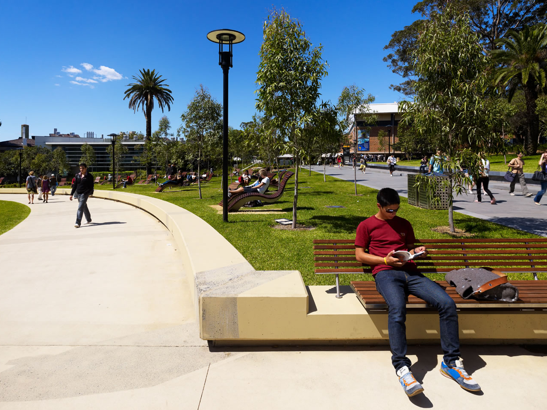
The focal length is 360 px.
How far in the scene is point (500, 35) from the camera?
34902mm

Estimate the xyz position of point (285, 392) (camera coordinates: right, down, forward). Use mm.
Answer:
(90, 1396, 2714)

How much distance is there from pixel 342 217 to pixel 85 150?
233 feet

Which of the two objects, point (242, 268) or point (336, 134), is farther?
point (336, 134)

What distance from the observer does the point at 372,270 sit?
3684 mm

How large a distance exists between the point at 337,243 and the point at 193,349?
183cm

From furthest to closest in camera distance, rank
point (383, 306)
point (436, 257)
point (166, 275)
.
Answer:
point (166, 275) > point (436, 257) > point (383, 306)

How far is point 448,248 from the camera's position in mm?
4145

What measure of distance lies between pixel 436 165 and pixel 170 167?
1210 inches

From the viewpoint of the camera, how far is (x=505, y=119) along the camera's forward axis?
297 inches

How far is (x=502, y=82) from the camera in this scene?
31.0 meters

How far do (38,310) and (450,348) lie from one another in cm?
440

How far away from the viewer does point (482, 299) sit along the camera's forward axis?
3.27 m

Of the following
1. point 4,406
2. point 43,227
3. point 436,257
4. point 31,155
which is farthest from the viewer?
point 31,155

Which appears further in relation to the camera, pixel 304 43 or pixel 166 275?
pixel 304 43

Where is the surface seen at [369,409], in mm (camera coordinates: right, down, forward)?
(661, 1414, 2531)

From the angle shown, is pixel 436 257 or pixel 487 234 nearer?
pixel 436 257

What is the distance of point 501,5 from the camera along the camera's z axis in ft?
110

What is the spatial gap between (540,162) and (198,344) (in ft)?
42.9

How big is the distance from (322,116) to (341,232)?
9.01ft

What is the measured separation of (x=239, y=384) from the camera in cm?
281

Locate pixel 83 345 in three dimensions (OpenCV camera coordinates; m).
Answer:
(-1.81, 1.33, 3.42)

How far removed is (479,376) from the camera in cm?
294
